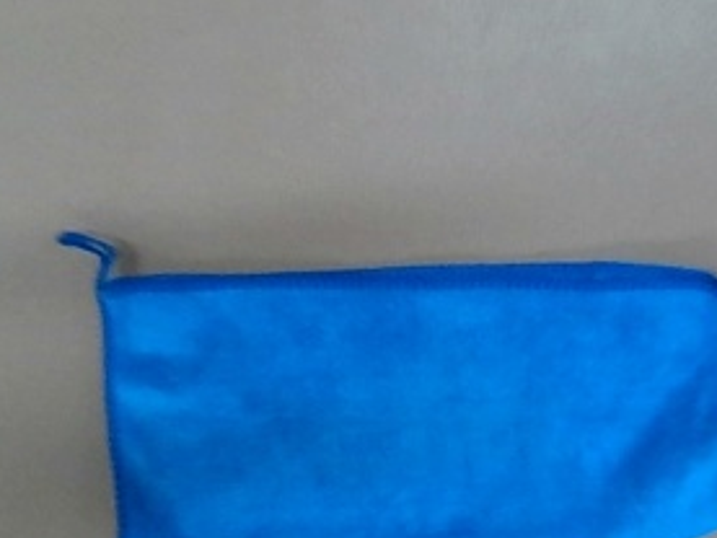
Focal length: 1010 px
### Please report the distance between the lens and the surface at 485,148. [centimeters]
44.3 cm

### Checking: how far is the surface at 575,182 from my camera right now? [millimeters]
441 mm

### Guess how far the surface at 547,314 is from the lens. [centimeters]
44.5 cm

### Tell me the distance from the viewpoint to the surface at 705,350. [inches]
17.3 in

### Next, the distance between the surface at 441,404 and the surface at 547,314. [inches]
2.5 in

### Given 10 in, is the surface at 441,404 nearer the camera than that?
no

